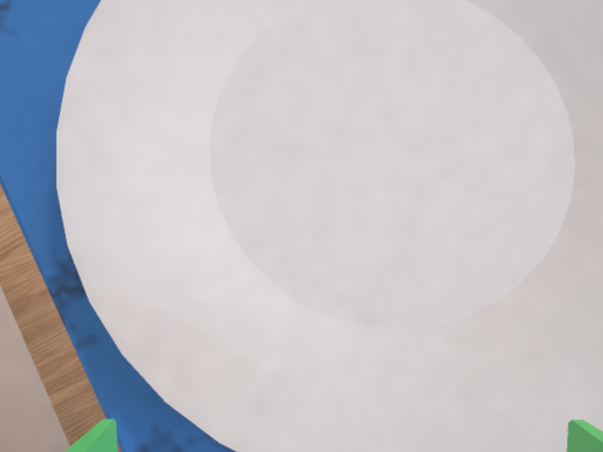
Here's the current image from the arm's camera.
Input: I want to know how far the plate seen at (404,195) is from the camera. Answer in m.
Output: Around 0.196 m
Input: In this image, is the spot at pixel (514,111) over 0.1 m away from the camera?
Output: Yes
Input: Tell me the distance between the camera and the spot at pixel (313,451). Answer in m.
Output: Around 0.167 m
